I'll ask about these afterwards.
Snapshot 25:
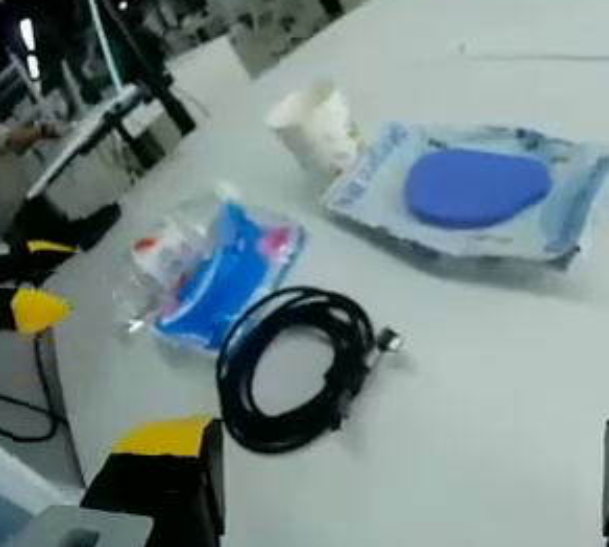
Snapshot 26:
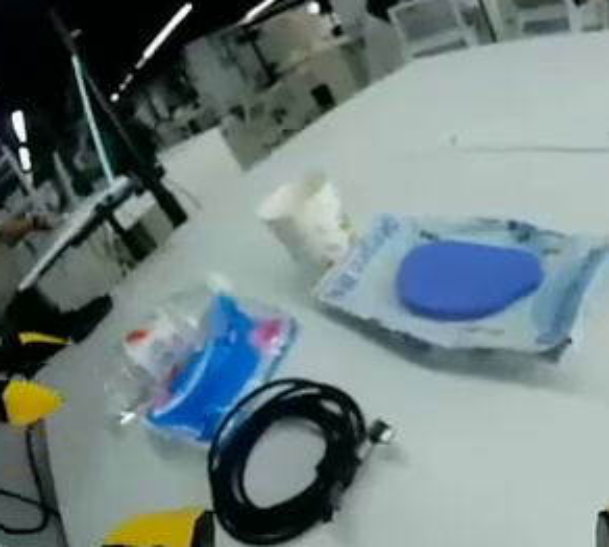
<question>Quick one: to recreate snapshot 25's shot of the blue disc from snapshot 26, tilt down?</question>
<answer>yes</answer>
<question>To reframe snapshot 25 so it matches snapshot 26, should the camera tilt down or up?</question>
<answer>up</answer>
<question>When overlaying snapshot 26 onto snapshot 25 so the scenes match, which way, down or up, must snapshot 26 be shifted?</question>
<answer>up</answer>
